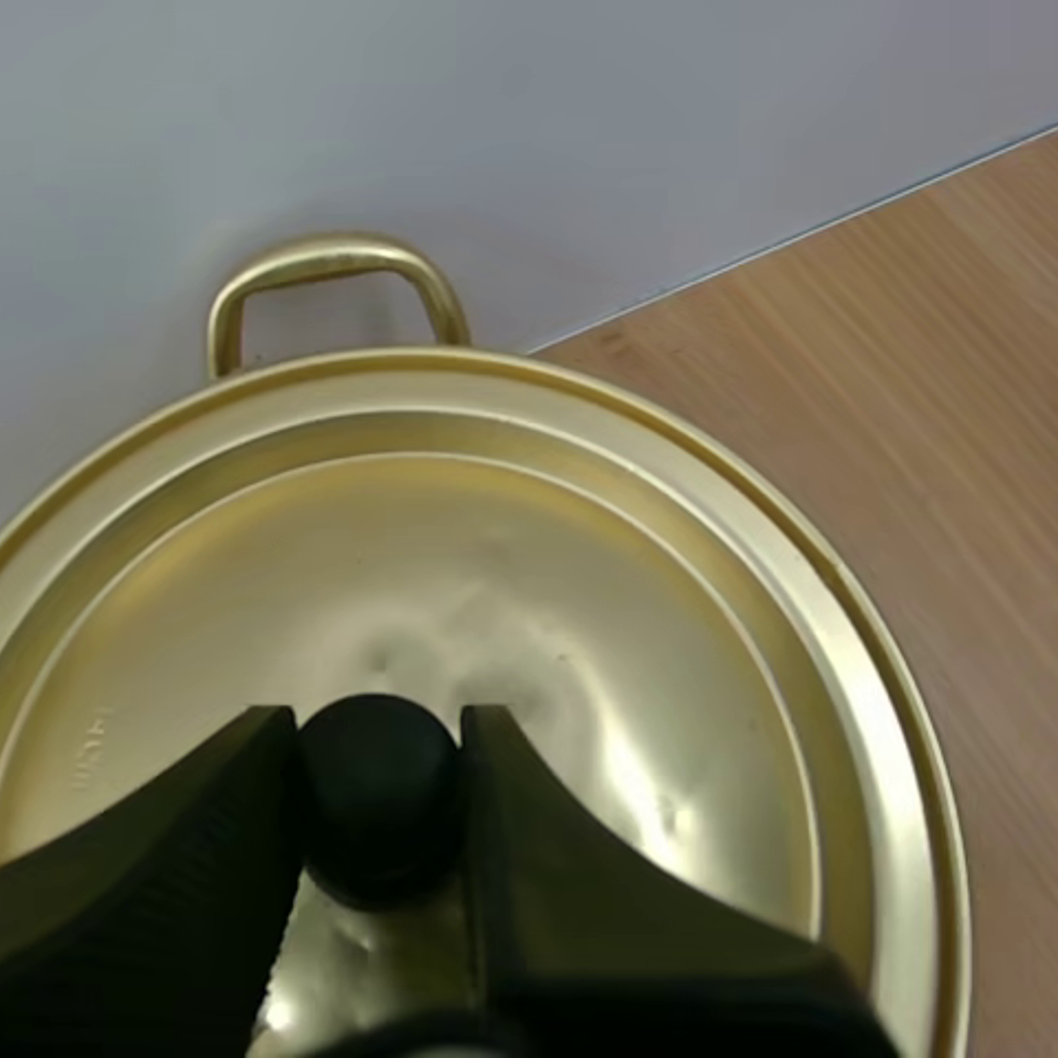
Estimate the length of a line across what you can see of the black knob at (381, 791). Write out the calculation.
Actual size ≈ 2.9 cm
Opposite edges: (373, 695), (391, 904)
Size in the image = √((391 − 373)² + (904 − 695)²) = 210 px
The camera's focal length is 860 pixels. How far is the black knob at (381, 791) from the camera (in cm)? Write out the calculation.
Depth = focal length × actual size / size in the image = 860 × 2.9 / 210 = 11.9 cm
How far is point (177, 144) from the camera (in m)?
0.147
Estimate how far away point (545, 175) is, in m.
0.201
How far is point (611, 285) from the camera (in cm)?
25.9
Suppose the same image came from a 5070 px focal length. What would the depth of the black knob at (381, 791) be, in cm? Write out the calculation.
Depth = focal length × actual size / size in the image = 5070 × 2.9 / 210 = 70.0 cm
